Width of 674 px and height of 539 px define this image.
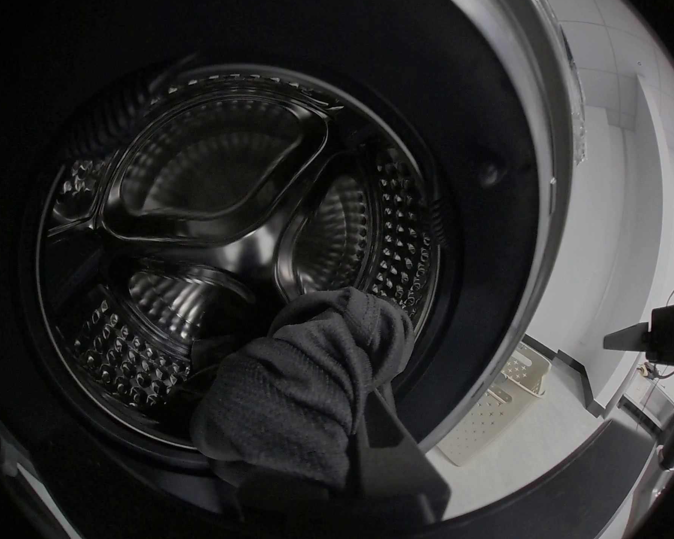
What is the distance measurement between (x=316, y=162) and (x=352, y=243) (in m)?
0.17

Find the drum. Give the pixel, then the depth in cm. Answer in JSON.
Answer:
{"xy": [225, 207], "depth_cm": 24.4}

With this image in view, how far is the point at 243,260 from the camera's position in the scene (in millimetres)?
282

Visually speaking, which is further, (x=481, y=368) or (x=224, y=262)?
(x=224, y=262)

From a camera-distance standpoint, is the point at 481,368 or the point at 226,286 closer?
the point at 481,368

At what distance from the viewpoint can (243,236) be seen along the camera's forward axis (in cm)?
26.5

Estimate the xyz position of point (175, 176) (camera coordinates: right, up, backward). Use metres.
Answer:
(-0.224, 0.130, -0.208)

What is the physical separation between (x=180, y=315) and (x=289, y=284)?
20.3cm

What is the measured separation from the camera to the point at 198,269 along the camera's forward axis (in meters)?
0.26

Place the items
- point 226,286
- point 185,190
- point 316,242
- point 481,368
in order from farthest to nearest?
point 316,242 → point 226,286 → point 185,190 → point 481,368

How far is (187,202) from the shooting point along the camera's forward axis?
0.729 ft

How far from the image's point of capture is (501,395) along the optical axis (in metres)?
0.33

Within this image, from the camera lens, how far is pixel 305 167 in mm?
288

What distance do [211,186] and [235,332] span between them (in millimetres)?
245

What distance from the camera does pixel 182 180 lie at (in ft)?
0.70

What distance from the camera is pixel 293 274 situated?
335mm

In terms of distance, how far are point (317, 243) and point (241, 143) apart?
207 millimetres

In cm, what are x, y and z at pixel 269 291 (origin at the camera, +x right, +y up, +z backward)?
(-11.3, -3.7, -32.0)
